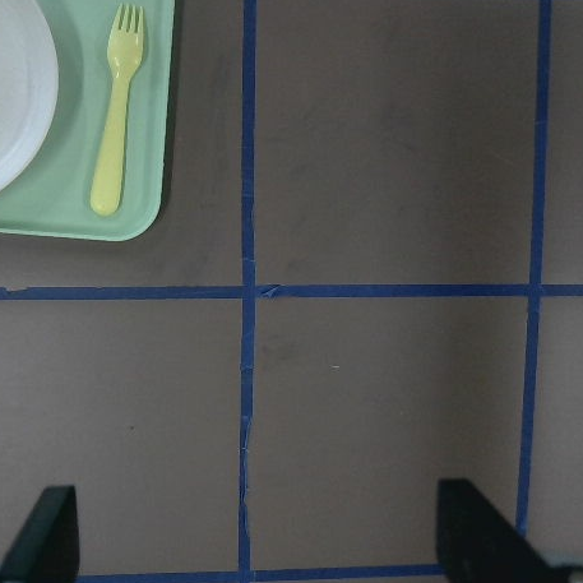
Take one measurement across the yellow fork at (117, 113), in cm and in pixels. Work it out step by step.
True span ~ 15.9 cm
Opposite edges: (106, 214), (130, 5)
Span in the image = sqrt((130 - 106)**2 + (214 - 5)**2) = 210 px
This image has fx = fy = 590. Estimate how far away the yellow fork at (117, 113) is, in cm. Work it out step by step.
Depth = focal length * true span / span in the image = 590 * 15.9 / 210 = 44.7 cm
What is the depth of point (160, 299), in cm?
47.6
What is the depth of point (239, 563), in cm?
50.4
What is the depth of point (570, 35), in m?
0.475
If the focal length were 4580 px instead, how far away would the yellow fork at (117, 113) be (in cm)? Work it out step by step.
Depth = focal length * true span / span in the image = 4580 * 15.9 / 210 = 346.8 cm
